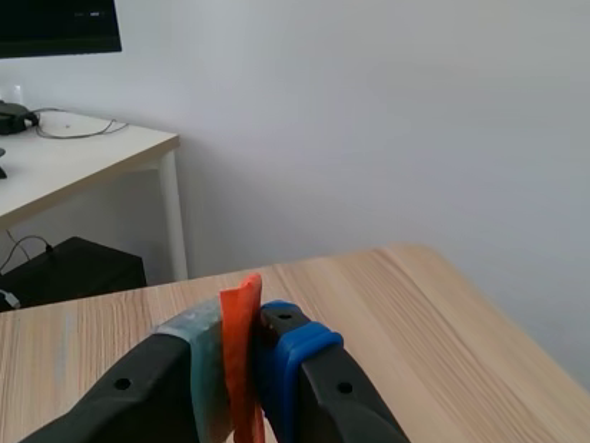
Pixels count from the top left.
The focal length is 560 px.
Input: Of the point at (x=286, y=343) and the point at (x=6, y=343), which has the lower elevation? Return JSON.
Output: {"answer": "point at (x=6, y=343)"}
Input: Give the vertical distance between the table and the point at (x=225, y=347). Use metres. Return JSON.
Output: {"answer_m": 0.327}
